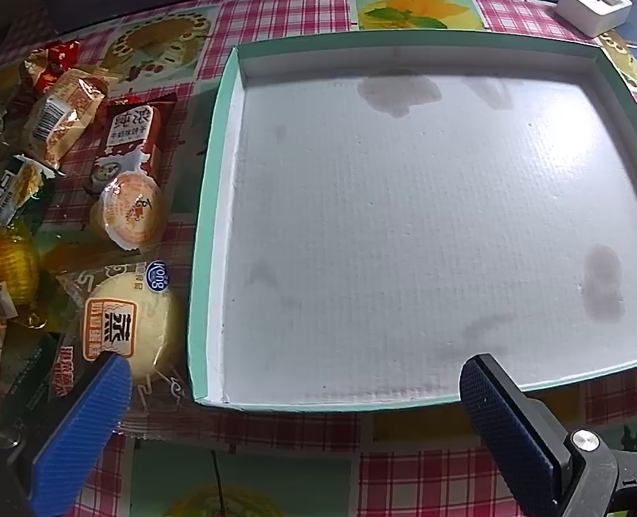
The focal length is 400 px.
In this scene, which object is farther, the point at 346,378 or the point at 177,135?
the point at 177,135

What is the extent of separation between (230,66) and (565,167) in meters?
0.23

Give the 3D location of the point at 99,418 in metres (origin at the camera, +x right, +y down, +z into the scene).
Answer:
(-0.054, 0.041, 0.082)

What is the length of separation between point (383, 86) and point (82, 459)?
26.5 centimetres

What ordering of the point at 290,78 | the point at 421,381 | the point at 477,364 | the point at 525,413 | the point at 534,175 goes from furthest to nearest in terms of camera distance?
the point at 290,78 → the point at 534,175 → the point at 421,381 → the point at 477,364 → the point at 525,413

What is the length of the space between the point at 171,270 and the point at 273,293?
63 mm

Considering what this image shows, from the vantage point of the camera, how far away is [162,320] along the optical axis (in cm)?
17.3

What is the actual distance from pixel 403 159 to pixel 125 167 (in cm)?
16.9

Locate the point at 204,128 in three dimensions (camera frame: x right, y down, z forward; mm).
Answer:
(-78, -90, 256)

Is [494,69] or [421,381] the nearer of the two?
[421,381]

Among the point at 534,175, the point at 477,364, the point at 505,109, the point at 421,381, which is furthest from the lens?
the point at 505,109

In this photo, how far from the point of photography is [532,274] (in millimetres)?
194

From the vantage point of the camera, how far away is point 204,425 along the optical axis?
7.15 inches

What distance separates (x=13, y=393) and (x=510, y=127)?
350 millimetres

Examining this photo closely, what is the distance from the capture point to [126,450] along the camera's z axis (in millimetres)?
177

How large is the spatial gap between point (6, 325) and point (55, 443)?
201 mm

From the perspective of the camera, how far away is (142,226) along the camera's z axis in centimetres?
21.1

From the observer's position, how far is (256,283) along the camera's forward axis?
0.676 feet

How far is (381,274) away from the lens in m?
0.20

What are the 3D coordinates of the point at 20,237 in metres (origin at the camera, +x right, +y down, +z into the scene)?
(-0.193, -0.011, 0.205)

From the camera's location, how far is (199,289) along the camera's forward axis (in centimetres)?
18.3

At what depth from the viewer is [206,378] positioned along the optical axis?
175 millimetres

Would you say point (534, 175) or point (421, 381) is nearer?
point (421, 381)
